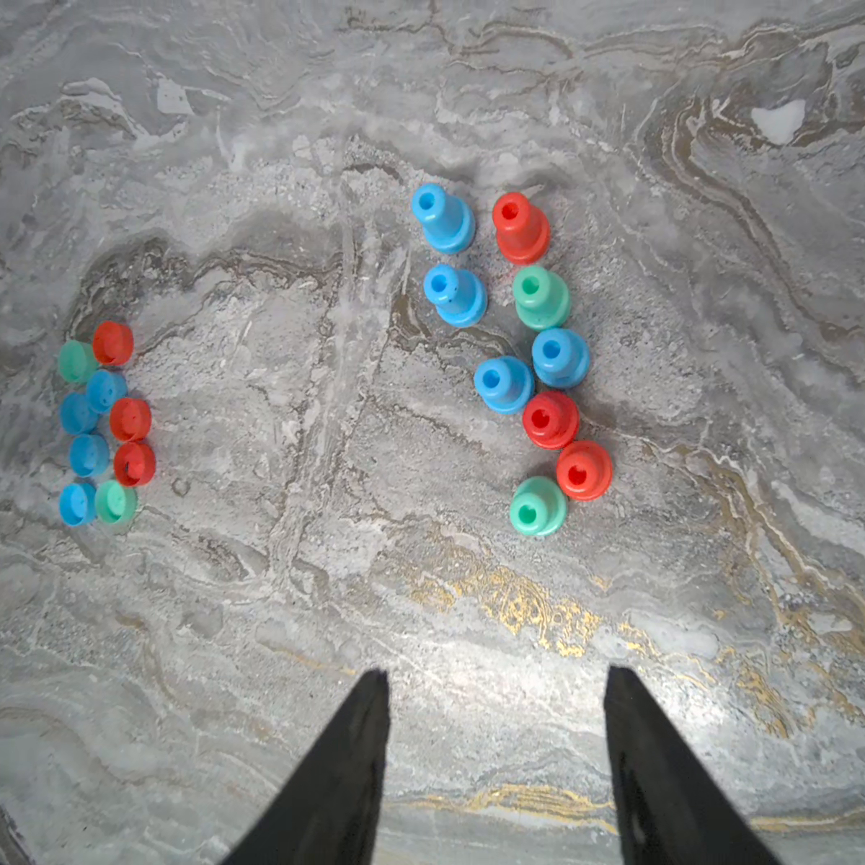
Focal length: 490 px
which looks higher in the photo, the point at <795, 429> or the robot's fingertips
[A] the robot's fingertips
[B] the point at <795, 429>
[B]

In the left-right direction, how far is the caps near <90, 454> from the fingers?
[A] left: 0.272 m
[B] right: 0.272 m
[A]

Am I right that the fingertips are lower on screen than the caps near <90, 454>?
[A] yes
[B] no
[A]

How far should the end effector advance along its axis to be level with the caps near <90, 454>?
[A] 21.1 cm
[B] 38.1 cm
[A]

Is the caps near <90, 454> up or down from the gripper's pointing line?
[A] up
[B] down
[B]

